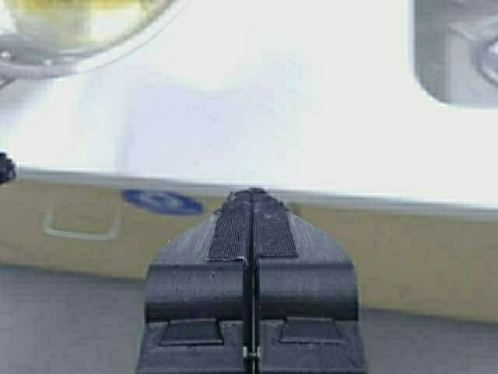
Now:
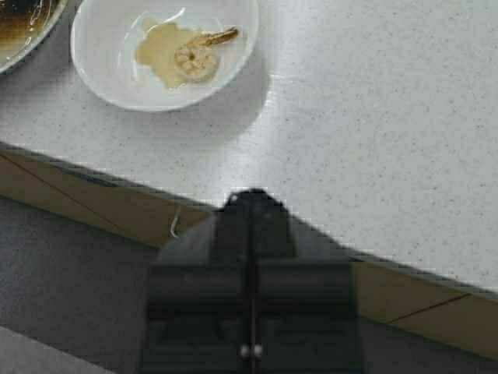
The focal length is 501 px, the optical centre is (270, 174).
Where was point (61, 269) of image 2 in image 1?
out of view
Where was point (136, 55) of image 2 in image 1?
out of view
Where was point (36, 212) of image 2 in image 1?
out of view
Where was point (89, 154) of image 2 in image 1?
out of view
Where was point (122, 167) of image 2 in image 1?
out of view
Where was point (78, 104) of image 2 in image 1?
out of view
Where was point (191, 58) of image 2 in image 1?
out of view
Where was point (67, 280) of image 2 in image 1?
out of view
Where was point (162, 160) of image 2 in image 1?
out of view
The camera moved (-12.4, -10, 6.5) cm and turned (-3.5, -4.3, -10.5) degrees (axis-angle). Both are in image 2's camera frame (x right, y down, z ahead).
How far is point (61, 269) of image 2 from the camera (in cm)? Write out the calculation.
In image 1: out of view, so can't triangulate
Estimated depth ≈ 130.9 cm
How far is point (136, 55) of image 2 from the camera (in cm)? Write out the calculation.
In image 1: out of view, so can't triangulate
Estimated depth ≈ 40.2 cm
